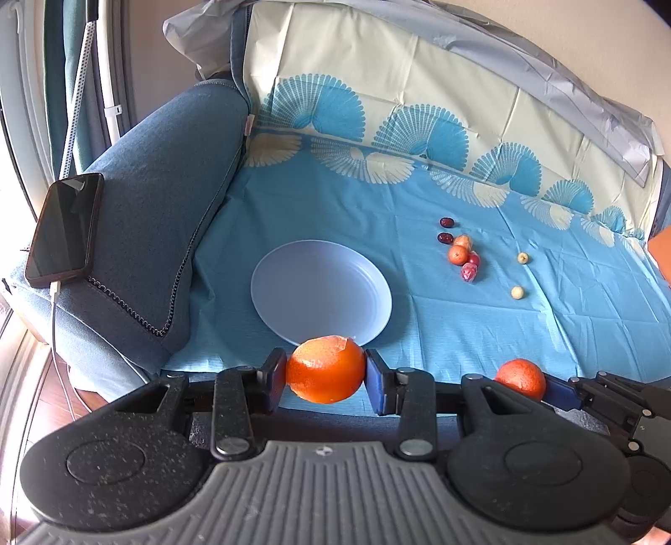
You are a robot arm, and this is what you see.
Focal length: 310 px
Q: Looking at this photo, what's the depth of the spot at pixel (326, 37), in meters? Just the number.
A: 0.567
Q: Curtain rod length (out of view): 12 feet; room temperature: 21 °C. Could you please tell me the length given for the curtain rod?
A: 12 feet
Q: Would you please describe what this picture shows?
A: A black gripper holds an orange fruit over a sofa covered with a blue and cream shell-patterned cloth, where a plate and some small fruits and nuts lie, with a phone on the armrest.
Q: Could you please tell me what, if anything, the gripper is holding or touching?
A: The gripper is holding an orange, round fruit between its jaws.
